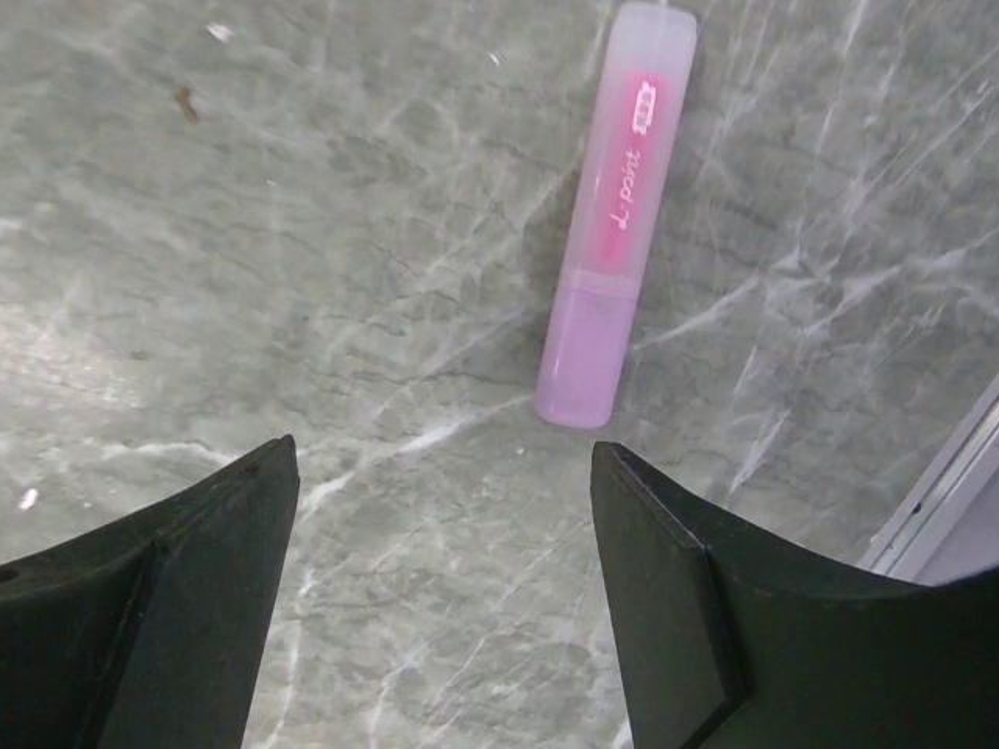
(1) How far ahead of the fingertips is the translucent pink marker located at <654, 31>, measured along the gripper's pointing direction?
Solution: 4.1 inches
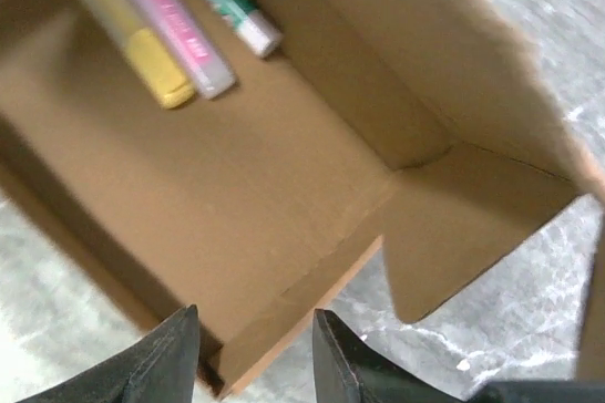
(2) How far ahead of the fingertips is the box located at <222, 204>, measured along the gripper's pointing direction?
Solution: 5.4 inches
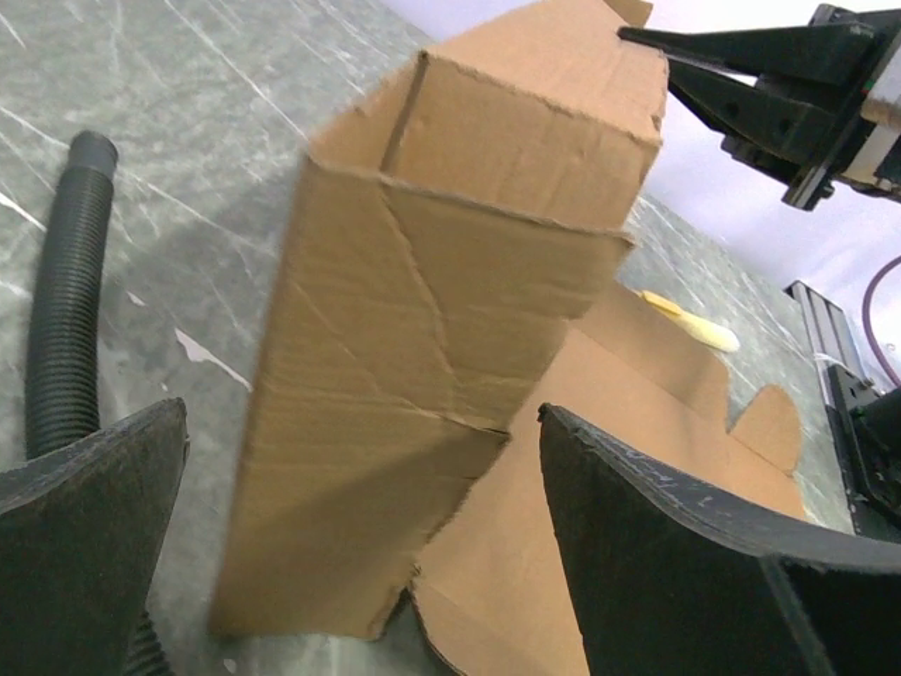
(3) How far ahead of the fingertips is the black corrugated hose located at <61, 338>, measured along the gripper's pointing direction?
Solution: 2.5 inches
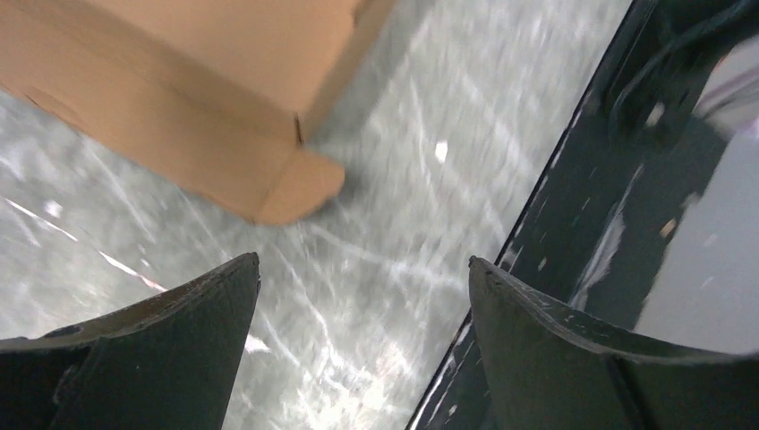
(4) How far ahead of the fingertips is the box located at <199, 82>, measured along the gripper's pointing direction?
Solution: 4.3 inches
